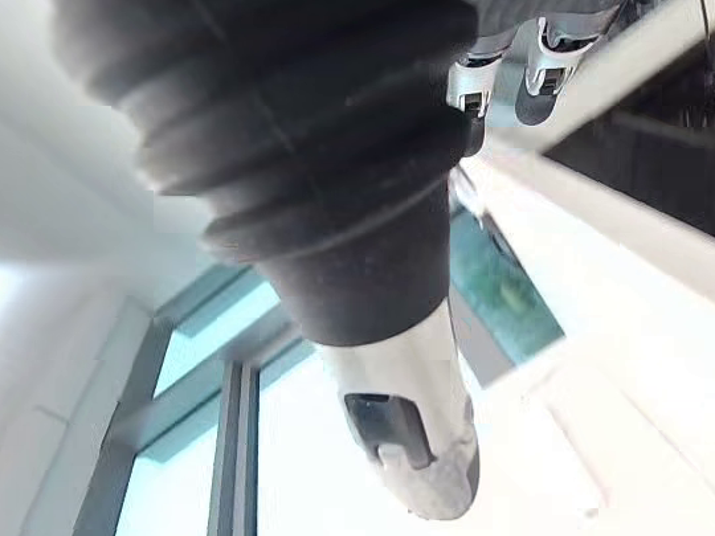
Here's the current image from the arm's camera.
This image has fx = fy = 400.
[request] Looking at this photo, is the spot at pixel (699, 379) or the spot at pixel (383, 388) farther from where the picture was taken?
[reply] The spot at pixel (699, 379)
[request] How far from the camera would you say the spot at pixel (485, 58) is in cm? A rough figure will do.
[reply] Roughly 15 cm
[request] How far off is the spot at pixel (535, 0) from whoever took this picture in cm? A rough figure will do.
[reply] Roughly 9 cm
